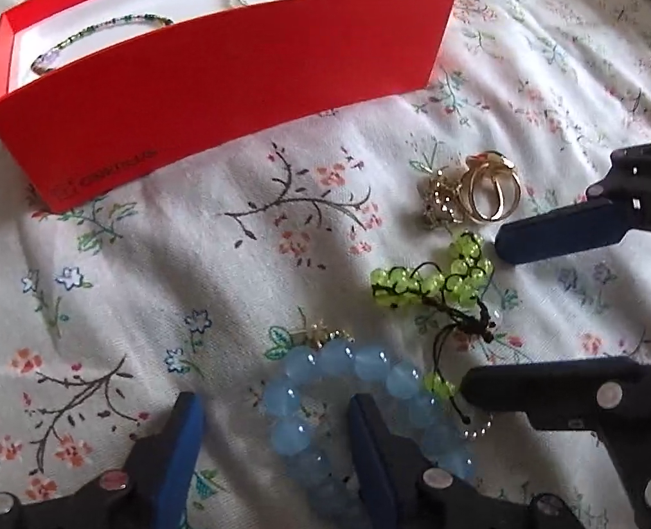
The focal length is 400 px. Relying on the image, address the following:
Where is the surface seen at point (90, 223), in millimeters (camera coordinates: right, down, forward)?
(-83, -17, 124)

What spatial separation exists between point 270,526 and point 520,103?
21.6 cm

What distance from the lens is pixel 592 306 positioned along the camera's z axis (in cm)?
13.9

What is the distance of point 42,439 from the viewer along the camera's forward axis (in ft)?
0.29

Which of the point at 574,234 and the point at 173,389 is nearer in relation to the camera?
the point at 173,389

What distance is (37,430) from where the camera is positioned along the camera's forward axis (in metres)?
0.09

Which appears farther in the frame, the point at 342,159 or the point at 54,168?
the point at 342,159

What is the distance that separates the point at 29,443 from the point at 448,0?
22.3 centimetres

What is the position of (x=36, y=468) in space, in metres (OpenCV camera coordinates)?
(-0.086, 0.061, 0.084)

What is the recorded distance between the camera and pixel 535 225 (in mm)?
132

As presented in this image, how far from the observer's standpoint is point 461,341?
0.404 feet

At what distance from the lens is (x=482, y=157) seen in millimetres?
147

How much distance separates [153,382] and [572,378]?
11.6 centimetres

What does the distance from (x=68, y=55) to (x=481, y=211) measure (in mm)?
176

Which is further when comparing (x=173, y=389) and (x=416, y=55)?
(x=416, y=55)

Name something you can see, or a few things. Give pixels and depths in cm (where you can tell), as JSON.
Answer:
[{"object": "dark bead bracelet", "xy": [103, 31]}, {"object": "pale blue bead bracelet", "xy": [289, 397]}, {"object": "lime green bead bracelet", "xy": [418, 282]}, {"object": "red box", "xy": [224, 70], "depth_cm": 11.7}]

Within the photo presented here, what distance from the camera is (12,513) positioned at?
47 millimetres

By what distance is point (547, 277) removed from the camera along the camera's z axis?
143mm
